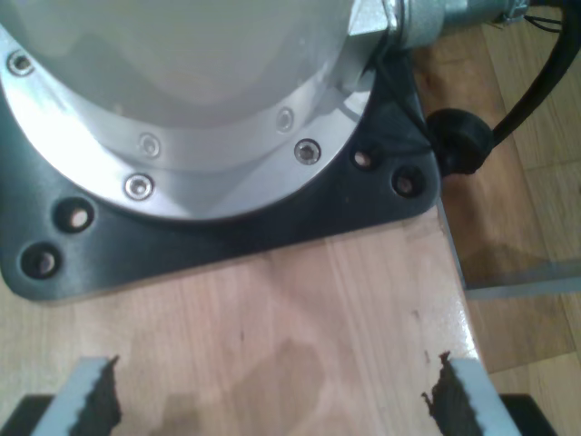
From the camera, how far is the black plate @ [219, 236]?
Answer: approximately 0.167 m
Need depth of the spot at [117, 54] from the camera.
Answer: approximately 0.077 m
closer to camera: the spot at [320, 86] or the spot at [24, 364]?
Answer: the spot at [320, 86]
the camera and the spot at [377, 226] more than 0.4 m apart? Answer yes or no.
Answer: no
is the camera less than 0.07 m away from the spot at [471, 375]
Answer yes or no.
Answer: no
